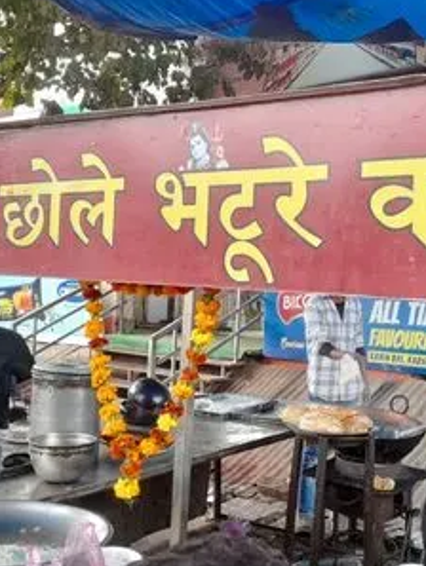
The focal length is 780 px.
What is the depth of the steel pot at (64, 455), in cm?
373.6
